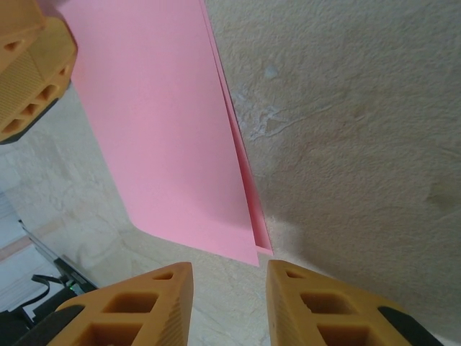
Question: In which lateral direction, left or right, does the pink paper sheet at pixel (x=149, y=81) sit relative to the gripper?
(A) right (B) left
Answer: B

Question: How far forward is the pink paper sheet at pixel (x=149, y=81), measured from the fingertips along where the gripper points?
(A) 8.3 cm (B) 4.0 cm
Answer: B

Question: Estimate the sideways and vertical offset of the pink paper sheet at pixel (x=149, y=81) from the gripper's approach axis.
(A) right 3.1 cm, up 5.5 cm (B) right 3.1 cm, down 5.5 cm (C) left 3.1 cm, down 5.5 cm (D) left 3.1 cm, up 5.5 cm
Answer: D

